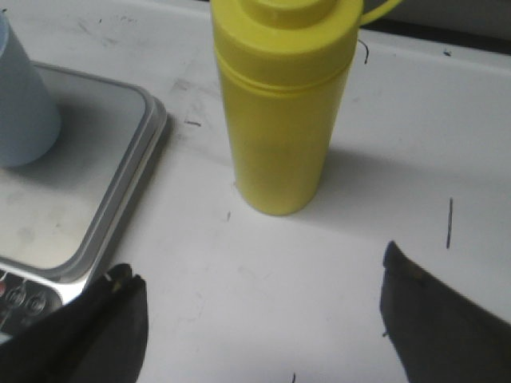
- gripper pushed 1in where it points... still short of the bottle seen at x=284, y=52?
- yep
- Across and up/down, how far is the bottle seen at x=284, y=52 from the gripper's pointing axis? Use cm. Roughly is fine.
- 1cm to the right, 6cm up
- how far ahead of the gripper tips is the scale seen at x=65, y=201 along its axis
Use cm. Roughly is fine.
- about 14cm
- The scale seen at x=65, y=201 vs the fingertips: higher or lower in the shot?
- higher
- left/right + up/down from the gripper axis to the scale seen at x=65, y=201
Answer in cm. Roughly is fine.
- 13cm to the left, 3cm down
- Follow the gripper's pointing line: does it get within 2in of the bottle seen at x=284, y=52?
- nope
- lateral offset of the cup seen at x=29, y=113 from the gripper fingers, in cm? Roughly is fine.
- 14cm to the left
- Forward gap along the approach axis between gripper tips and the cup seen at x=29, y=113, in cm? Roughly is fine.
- about 14cm
